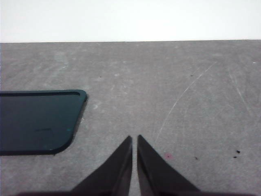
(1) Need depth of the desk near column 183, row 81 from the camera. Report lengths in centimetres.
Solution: 42.9
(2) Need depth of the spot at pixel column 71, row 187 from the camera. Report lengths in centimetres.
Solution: 21.8
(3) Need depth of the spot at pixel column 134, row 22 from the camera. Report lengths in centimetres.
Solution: 65.2
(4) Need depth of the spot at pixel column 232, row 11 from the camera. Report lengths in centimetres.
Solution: 63.3
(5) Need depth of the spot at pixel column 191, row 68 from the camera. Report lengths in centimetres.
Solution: 48.9
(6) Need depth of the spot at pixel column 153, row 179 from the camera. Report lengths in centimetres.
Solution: 7.4
